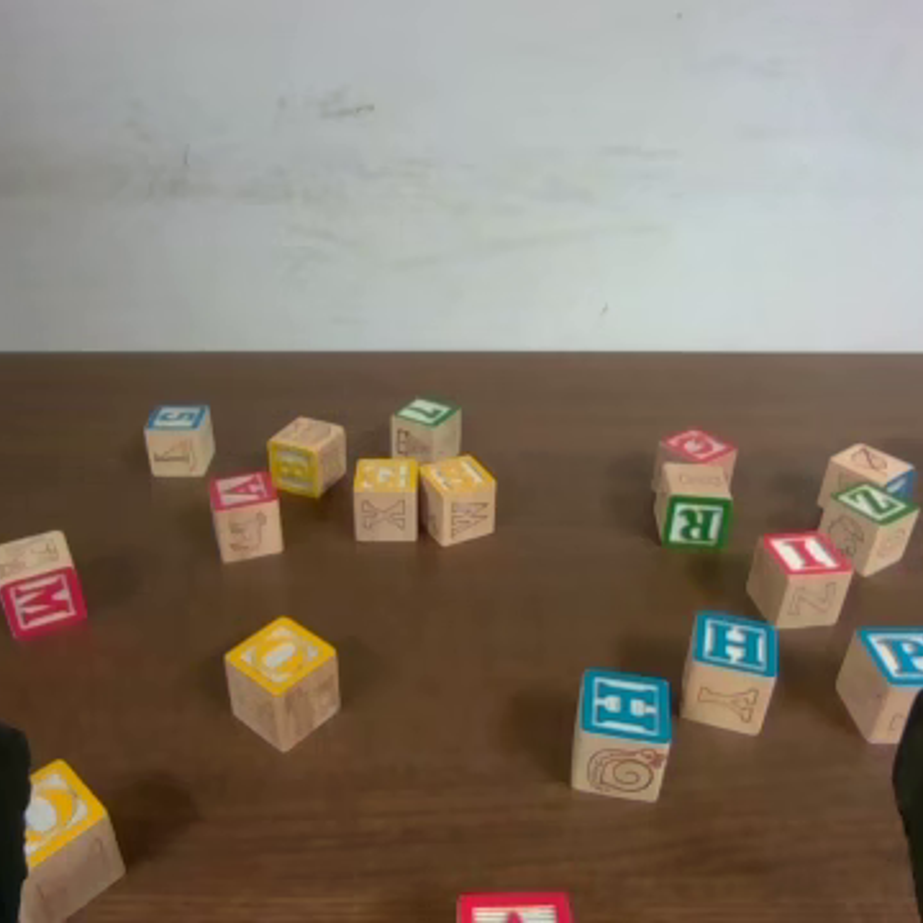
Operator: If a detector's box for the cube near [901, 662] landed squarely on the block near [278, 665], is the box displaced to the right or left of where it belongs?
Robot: left
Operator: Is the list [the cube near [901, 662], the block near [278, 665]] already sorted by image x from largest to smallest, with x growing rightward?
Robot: yes
